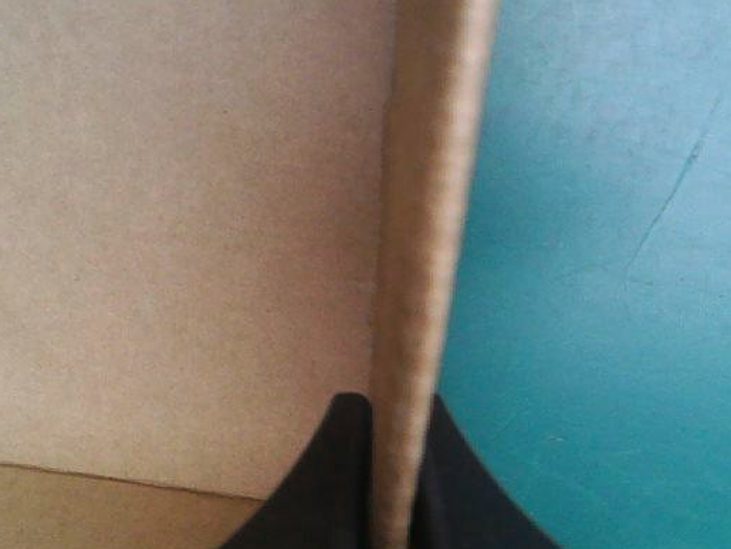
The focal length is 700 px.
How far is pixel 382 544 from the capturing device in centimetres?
10.0

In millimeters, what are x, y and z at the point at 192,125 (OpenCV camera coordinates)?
(-41, -36, 169)

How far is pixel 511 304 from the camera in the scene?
177 mm

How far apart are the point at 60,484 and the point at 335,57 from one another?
146 millimetres

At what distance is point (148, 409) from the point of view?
0.197 m

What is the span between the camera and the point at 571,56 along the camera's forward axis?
156mm

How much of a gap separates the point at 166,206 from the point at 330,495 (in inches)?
4.34

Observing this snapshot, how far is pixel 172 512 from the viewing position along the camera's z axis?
0.659 ft

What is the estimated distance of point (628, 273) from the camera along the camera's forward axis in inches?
6.71

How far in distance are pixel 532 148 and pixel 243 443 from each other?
11.0cm

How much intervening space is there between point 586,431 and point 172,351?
0.112 metres

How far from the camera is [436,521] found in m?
0.081

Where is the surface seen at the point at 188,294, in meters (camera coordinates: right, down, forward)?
(-0.046, 0.005, 0.183)

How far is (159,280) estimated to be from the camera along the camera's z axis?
18.3cm

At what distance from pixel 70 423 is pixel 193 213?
76 millimetres

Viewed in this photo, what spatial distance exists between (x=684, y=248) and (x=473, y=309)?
0.052 m

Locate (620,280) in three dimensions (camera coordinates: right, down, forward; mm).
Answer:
(63, 1, 171)

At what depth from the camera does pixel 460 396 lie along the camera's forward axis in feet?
0.615
